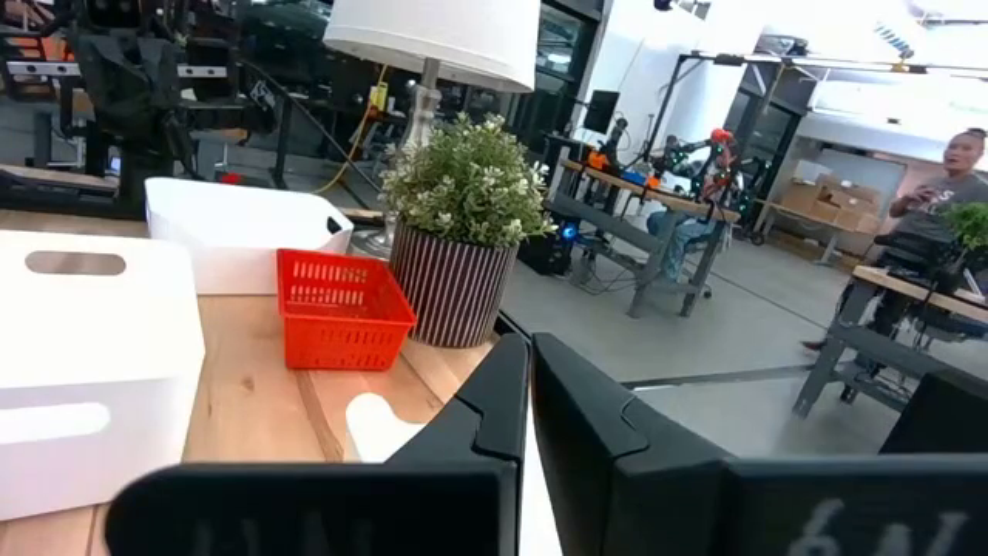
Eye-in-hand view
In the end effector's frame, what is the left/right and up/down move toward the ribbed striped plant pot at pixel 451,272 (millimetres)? It's 50 millimetres left and 111 millimetres down in the gripper's frame.
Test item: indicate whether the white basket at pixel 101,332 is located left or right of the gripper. The answer is left.
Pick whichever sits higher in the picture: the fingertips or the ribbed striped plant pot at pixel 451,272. The ribbed striped plant pot at pixel 451,272 is higher in the picture.
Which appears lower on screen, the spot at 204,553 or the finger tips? The spot at 204,553 is lower in the picture.
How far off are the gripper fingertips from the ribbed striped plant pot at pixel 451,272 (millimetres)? 384 millimetres away.
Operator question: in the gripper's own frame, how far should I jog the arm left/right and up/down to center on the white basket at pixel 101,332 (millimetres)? Aligning the claw with the white basket at pixel 101,332 in the tool frame takes 309 millimetres left and 118 millimetres down.
